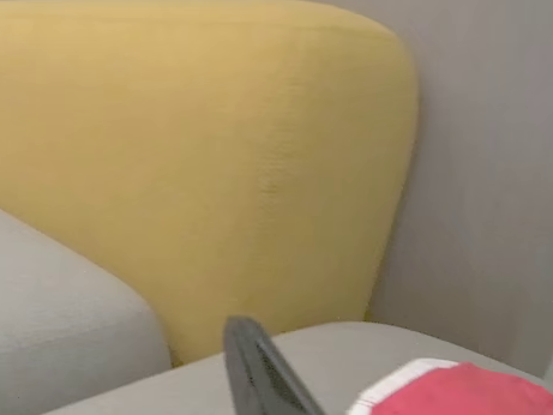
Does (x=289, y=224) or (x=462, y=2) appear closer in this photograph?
(x=289, y=224)

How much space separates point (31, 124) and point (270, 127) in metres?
0.454

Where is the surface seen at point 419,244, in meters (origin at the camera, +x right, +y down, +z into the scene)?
(0.192, 0.055, 0.906)

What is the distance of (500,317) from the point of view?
2.794 feet

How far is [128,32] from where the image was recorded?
2.628 feet

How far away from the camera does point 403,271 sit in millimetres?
917

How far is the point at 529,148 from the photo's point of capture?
0.827 m

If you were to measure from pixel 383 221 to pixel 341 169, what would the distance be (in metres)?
0.154

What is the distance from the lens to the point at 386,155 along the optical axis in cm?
81.2

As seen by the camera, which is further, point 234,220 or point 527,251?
point 527,251

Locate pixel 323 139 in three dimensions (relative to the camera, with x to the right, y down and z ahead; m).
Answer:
(0.047, -0.072, 0.698)

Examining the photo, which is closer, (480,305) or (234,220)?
(234,220)

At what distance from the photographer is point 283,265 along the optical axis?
2.334 ft

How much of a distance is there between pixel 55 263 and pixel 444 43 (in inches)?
22.74

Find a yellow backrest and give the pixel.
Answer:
[151,155]

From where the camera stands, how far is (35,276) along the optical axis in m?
0.635

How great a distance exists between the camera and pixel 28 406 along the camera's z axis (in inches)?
19.91

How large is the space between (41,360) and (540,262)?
24.26 inches
